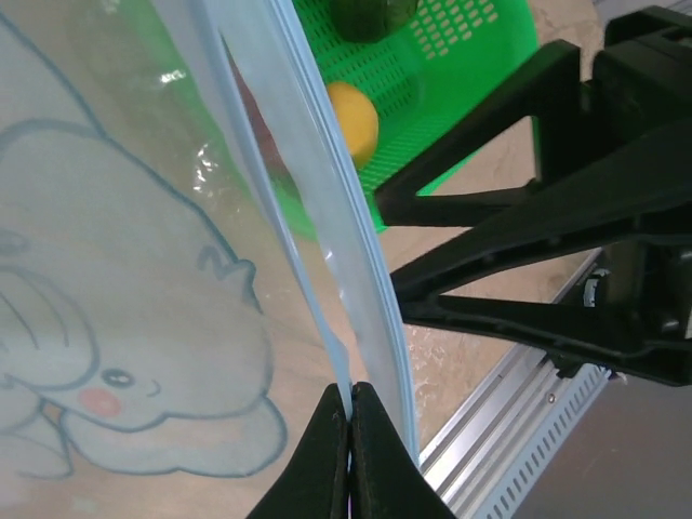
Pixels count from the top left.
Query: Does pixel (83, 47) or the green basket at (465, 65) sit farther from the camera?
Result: green basket at (465, 65)
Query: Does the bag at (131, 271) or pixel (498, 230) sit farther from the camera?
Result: bag at (131, 271)
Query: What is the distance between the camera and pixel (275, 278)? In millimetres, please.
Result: 304
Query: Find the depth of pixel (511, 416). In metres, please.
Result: 0.416
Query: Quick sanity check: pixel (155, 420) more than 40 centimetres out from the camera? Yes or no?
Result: no
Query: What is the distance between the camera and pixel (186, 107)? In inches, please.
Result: 10.4
